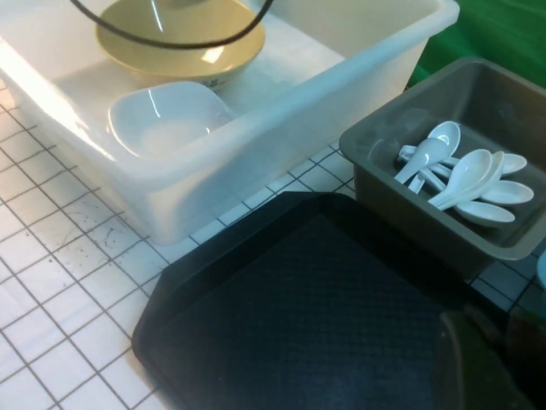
Estimate the camera's range to pixel (302, 222). Answer in m. Digits only. 0.599
Depth of pixel (63, 276) from the viewer in m? Digits only. 0.536
Could you check if pixel (279, 64) is closer to the camera than 0.5 m? Return a boolean. false
What's the camera depth reading for pixel (313, 394) in m? Digits only. 0.467
In this picture, how far from the camera is pixel (144, 101) in m? Digits only. 0.581
distance from camera to pixel (205, 376) in m? Digits only. 0.473
